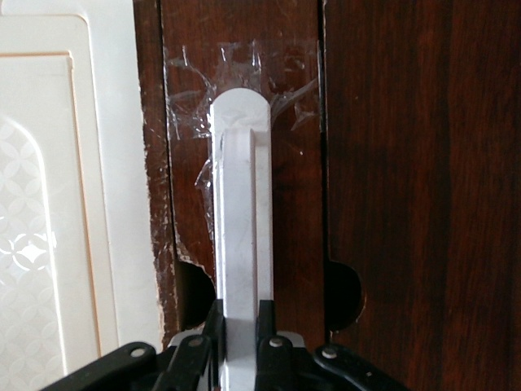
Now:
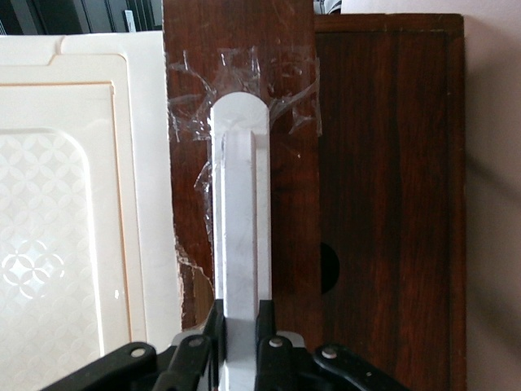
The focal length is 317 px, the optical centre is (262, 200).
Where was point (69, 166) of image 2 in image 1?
[20, 162]
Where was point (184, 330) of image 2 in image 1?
hidden
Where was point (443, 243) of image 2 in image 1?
[505, 266]
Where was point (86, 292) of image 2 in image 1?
[46, 319]
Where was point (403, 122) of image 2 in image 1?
[456, 104]
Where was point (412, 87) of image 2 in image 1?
[470, 55]
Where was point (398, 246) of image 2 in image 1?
[443, 269]
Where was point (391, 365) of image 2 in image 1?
out of view
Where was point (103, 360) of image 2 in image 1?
on the gripper
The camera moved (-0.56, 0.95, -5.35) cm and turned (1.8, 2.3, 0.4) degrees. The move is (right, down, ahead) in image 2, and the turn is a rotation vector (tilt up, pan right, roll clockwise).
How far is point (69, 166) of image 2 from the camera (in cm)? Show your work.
Match in image 1: (20, 162)
Lens distortion: small
Without the rotation = (20, 162) rotated by (-1.8, -2.3, -0.4) degrees = (0, 173)
Parallax in x = 0 − 69 = -69 px
Pixels from centre = 0 − 262 = -262 px
Depth = (focal length × move right − pixels from centre × move ahead) ÷ parallax = (317 × (-0.56) − (-262) × (-5.35)) ÷ (-69) = (-177.52 − 1401.7) ÷ (-69) = -1579.22 ÷ (-69) = 22.9 cm
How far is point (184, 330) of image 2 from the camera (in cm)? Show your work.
Match in image 1: hidden, so can't triangulate
Estimated depth ≈ 22.8 cm
